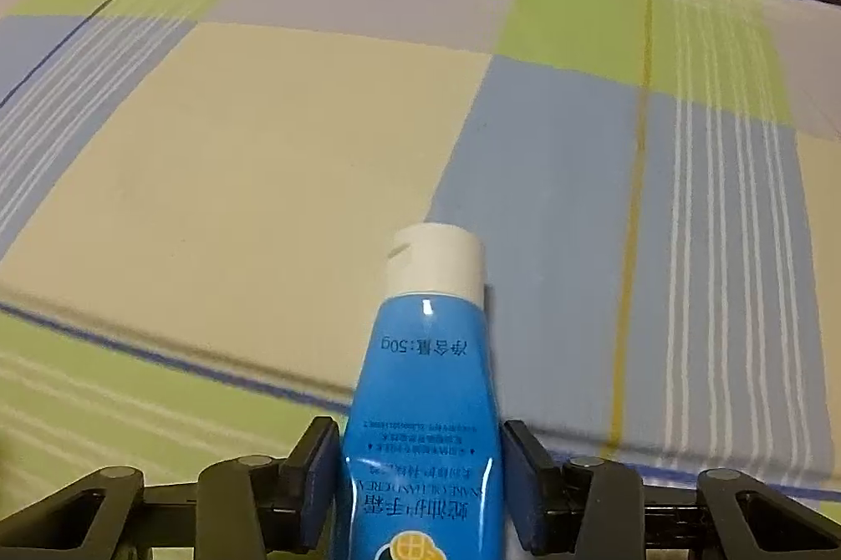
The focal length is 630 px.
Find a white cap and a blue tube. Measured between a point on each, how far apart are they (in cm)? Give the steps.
White cap: at (435, 259), depth ≈ 15.8 cm
Blue tube: at (421, 463), depth ≈ 12.5 cm
Gap in the image plane ≈ 4.3 cm
Depth gap = 15.8 - 12.5 = 3.3 cm
Total distance = √(gap in the image plane² + depth gap²) = √(4.3² + 3.3²) = 5.4 cm
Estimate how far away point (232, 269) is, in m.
0.20
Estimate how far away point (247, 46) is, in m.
0.27
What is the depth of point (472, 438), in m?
0.13
